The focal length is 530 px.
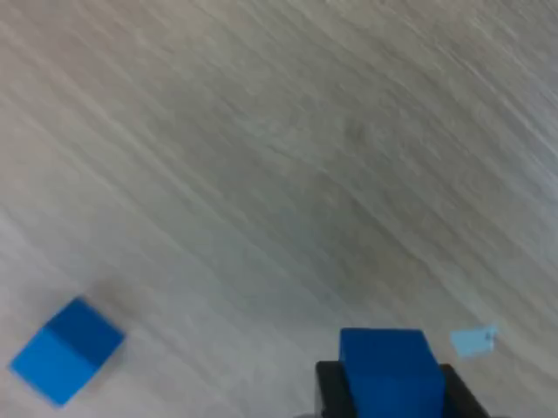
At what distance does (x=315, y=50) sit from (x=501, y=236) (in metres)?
0.09

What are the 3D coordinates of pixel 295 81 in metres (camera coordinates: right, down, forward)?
(0.006, -0.043, 0.175)

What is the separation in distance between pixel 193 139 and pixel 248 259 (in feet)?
0.16

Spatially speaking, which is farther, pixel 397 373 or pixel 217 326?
pixel 217 326

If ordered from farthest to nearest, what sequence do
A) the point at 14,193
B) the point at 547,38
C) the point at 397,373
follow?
the point at 14,193
the point at 547,38
the point at 397,373

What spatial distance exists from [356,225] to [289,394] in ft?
0.25

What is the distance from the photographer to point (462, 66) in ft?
0.55

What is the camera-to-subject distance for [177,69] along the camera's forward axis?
18.0cm

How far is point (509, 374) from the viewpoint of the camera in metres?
0.20

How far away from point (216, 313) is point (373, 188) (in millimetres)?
78

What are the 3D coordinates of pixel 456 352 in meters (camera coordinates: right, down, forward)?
(0.066, 0.052, 0.198)

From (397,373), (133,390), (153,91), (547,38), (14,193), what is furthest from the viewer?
(133,390)

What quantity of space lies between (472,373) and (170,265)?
120mm

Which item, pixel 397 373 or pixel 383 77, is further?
pixel 383 77

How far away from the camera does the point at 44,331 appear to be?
0.19 m

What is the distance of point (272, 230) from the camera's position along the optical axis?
0.19 meters

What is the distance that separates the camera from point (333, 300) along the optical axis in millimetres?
199

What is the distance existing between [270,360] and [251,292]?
0.100 ft

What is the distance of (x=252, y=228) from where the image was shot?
0.638 feet

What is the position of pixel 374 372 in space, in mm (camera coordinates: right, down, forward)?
(24, 41, 135)

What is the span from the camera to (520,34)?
162mm

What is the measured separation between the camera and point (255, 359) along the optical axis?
0.695ft
